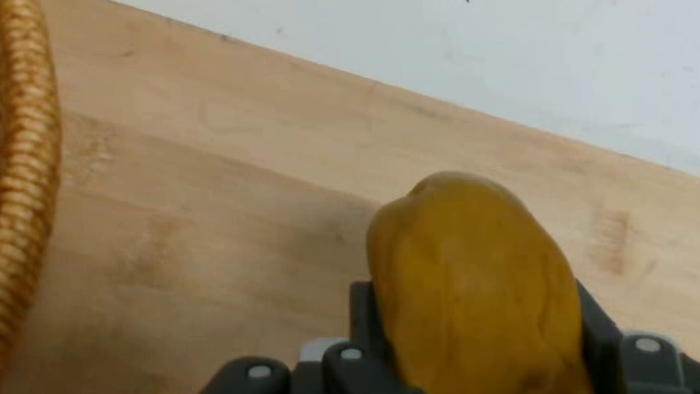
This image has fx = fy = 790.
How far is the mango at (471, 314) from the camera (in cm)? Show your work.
Real size: about 4.1 cm
Edges: (384, 329), (578, 296)
Size in pixels = sqrt((578 - 384)^2 + (329 - 296)^2) = 197 px
Distance = focal length * real size / size in pixels = 790 * 4.1 / 197 = 16.4 cm
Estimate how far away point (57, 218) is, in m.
0.245
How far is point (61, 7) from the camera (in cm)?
27.2
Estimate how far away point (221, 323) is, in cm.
23.8
